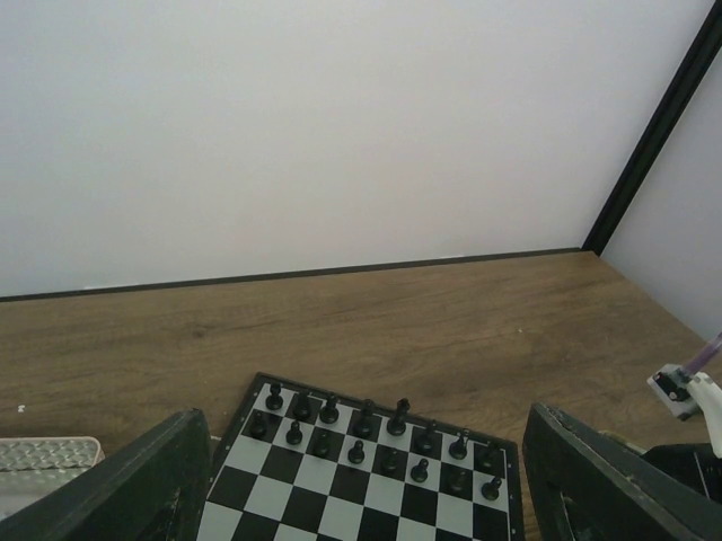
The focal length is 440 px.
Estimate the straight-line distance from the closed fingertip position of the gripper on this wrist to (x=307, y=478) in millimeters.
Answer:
330

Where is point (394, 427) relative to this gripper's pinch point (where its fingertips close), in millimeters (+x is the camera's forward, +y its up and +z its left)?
(342, -117, -28)

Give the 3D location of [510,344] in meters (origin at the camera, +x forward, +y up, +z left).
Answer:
(0.600, -0.095, -0.197)

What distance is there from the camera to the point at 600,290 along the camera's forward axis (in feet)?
2.46

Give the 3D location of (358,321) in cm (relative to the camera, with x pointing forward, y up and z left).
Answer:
(59.0, -6.3, 1.0)

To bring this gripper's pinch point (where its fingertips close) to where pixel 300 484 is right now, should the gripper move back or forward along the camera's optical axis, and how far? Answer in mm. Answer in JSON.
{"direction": "forward", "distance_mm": 287}

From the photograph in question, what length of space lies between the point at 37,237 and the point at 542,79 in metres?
0.70

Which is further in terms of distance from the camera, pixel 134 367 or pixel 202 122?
pixel 202 122

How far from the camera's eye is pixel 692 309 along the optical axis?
74.5cm

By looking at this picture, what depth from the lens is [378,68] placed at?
1.780 ft

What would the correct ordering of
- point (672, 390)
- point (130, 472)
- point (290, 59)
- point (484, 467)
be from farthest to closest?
point (290, 59) → point (484, 467) → point (672, 390) → point (130, 472)

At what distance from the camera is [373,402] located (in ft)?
1.46

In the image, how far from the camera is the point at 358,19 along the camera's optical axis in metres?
0.50

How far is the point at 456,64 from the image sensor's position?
1.895ft

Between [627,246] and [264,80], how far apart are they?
733 millimetres

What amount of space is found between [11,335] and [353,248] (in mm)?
444

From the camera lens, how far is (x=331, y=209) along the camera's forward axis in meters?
0.64

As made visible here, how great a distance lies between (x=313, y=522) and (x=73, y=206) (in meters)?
0.44

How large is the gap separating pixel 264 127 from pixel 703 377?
1.687ft

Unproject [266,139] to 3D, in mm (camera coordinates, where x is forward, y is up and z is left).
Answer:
(547, 168, 122)

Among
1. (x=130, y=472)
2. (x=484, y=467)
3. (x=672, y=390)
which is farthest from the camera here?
(x=484, y=467)

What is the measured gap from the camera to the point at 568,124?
27.79 inches

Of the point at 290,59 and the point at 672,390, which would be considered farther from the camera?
the point at 290,59

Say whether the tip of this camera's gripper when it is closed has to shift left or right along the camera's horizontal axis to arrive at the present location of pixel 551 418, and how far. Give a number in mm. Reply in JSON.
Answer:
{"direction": "right", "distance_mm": 34}

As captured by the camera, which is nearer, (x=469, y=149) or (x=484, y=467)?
(x=484, y=467)

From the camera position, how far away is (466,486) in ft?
1.33

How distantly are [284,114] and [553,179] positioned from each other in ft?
1.59
